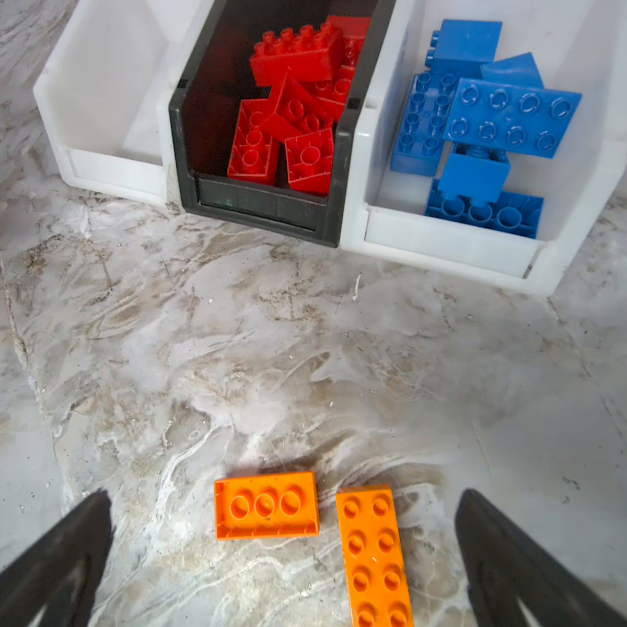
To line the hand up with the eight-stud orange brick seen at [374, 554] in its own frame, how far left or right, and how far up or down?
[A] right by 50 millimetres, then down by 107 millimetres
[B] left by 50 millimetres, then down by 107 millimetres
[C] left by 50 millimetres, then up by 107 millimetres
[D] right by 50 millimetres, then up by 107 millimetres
[A]
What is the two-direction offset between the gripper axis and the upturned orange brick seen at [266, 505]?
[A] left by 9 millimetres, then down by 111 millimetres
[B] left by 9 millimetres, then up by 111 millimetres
[A]
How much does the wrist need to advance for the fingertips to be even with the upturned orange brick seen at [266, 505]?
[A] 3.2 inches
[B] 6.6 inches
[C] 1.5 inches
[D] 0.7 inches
[A]
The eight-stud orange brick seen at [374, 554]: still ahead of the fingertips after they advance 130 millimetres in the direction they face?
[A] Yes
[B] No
[B]
